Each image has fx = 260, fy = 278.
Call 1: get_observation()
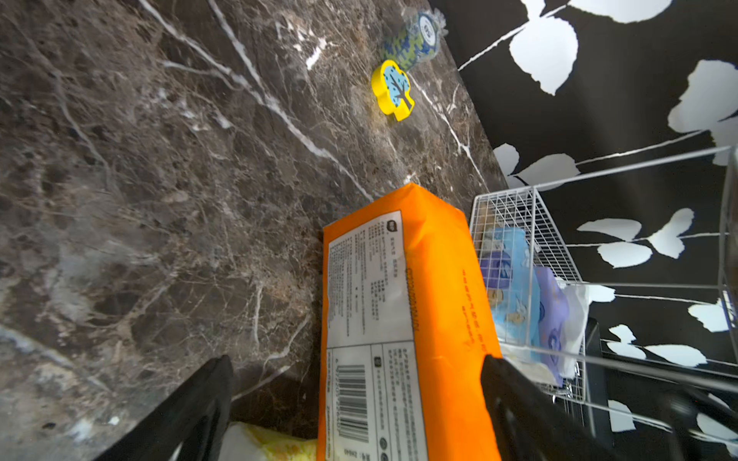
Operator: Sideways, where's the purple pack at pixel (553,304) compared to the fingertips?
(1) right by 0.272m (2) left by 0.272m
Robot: (1) right by 0.272m
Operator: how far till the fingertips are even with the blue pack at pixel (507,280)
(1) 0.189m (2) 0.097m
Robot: (1) 0.189m
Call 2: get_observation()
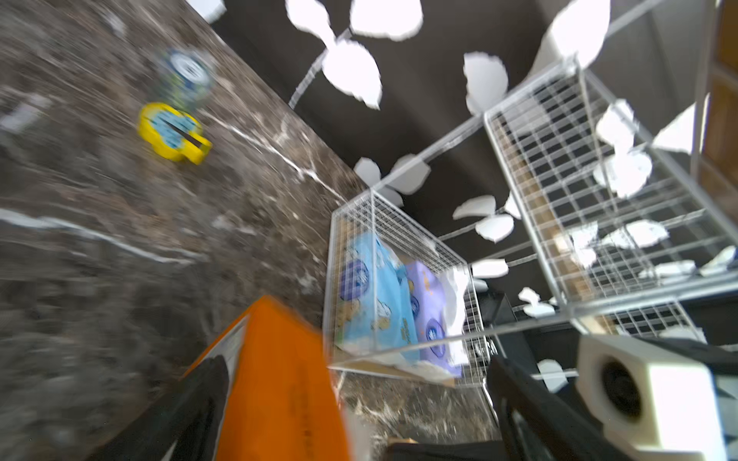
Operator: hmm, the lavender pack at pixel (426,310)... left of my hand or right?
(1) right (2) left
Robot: (1) right
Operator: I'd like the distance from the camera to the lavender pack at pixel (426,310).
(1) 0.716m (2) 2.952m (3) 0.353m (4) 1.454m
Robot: (3) 0.353m
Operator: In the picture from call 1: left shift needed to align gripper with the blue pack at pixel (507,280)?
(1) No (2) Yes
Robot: (1) No
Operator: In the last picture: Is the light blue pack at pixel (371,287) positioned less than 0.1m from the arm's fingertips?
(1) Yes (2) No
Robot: (2) No
